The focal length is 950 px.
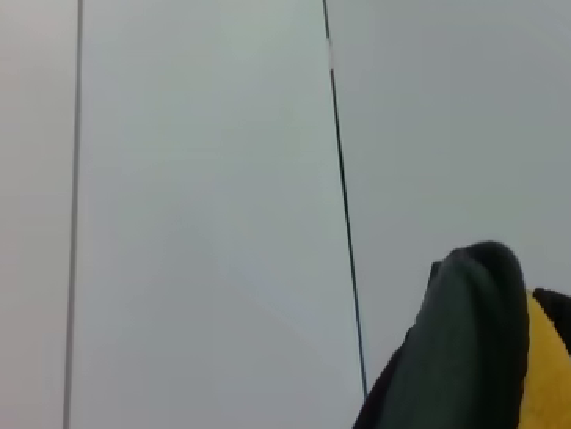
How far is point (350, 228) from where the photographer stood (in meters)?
1.020

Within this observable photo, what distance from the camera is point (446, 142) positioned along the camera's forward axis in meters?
0.998

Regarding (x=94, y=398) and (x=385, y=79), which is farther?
(x=385, y=79)

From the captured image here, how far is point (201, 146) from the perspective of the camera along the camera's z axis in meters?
0.872

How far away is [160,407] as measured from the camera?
728 millimetres

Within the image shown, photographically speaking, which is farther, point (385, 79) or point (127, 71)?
point (385, 79)

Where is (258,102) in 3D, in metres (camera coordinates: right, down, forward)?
(-0.028, -0.114, 0.975)

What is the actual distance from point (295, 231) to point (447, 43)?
0.288m

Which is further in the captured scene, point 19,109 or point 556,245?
point 556,245

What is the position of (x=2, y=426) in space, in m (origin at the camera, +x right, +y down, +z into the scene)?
(-0.176, 0.131, 0.610)

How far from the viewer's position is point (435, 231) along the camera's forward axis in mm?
962

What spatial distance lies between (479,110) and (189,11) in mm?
317

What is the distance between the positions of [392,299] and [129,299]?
31.9 cm

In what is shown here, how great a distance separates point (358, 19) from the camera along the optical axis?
3.746 feet

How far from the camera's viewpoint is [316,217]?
0.988 meters

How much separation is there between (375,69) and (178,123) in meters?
0.324

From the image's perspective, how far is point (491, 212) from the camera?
935 millimetres
